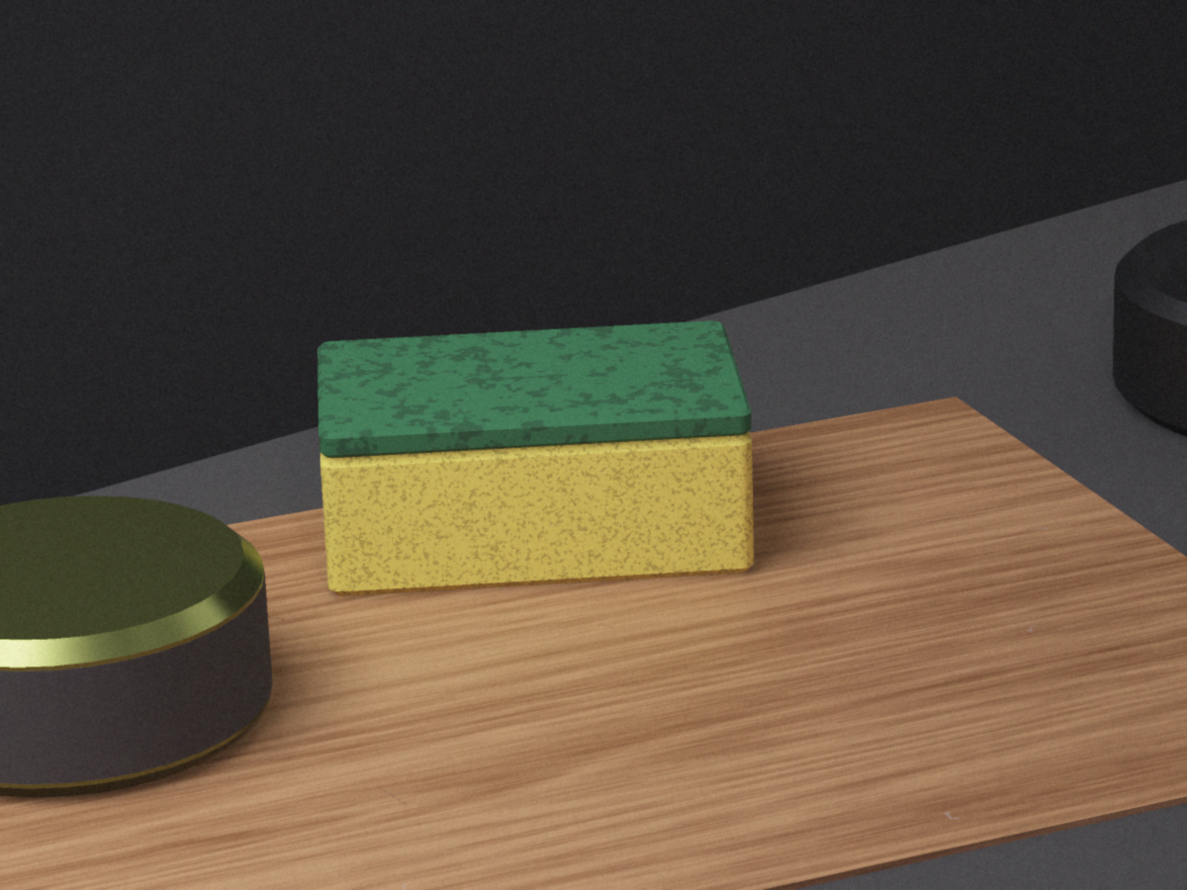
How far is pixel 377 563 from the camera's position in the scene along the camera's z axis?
857mm

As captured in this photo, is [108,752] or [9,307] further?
[9,307]

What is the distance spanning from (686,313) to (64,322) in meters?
0.271

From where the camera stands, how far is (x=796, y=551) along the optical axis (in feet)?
2.879

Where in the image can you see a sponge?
(534, 458)

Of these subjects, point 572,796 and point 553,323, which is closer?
point 572,796

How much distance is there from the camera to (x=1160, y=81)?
1.566 meters

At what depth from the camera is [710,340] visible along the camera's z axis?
0.895 metres

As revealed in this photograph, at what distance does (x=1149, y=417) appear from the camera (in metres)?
0.949

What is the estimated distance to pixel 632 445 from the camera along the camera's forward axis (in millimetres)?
852

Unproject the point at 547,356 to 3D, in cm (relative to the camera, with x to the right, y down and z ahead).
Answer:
(-1.1, -2.1, 88.8)

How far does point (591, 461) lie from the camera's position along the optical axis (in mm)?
852

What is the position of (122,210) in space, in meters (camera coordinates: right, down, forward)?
(-0.159, -0.079, 1.278)

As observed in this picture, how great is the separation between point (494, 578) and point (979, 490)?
12.6cm

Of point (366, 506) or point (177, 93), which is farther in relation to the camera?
point (177, 93)

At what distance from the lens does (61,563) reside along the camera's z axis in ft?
2.607

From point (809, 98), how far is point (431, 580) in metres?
0.625

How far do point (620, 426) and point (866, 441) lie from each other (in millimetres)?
111
